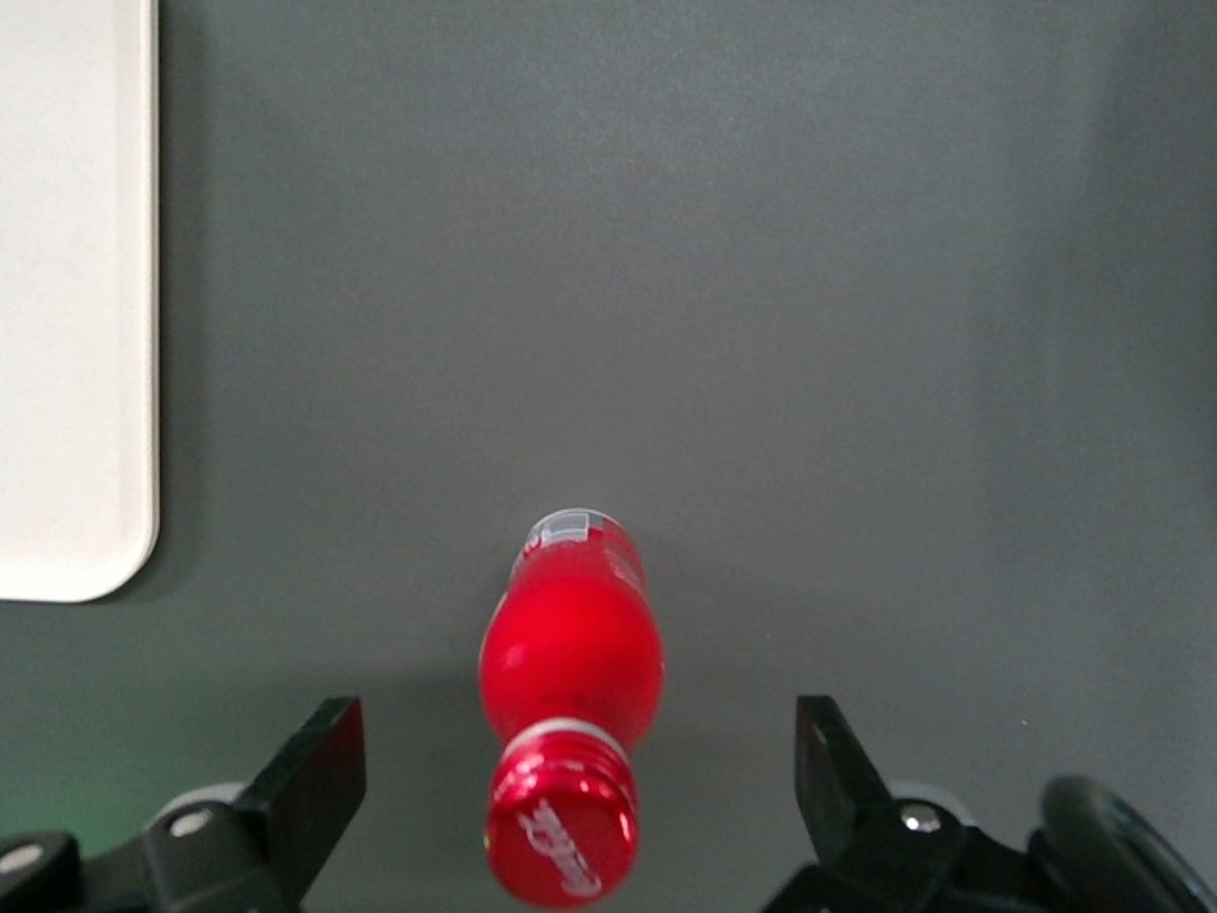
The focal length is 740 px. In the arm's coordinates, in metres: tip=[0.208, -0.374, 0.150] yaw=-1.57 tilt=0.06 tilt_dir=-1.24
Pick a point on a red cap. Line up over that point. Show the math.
Red cap: pixel (563, 816)
Going straight down, the gripper lands at: (571, 709)
Error right in the image ≈ -0.001 m
Error up in the image ≈ -0.012 m
Image right, in the arm's axes = (cos(yaw), sin(yaw)) = (cos(-1.57), sin(-1.57)) = (0.001, -1.000)
Image up, in the arm's axes = (-sin(yaw), cos(yaw)) = (1.000, 0.001)
Move = error right * image right + error up * image up = -0.001 * (0.001, -1.000) + (-0.012) * (1.000, 0.001) = (-0.012, 0.001) m
New position = tip + move = (0.208, -0.374) + (-0.012, 0.001) = (0.196, -0.373) m
Length of the move = sqrt((-0.012)^2 + 0.001^2) = 0.012 m
Lined up before the move (within 0.02 m)? 0.012 < 0.02, so yes
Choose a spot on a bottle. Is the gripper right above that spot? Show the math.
Bottle: pixel (573, 651)
Going straight down, the gripper lands at: (571, 709)
Error right in the image ≈ 0.001 m
Error up in the image ≈ 0.004 m
Image right, in the arm's axes = (cos(yaw), sin(yaw)) = (cos(-1.57), sin(-1.57)) = (0.001, -1.000)
Image up, in the arm's axes = (-sin(yaw), cos(yaw)) = (1.000, 0.001)
Move = error right * image right + error up * image up = 0.001 * (0.001, -1.000) + 0.004 * (1.000, 0.001) = (0.004, -0.001) m
New position = tip + move = (0.208, -0.374) + (0.004, -0.001) = (0.212, -0.375) m
Length of the move = sqrt(0.004^2 + (-0.001)^2) = 0.004 m
Lined up (within 0.02 m)? 0.004 < 0.02, so yes
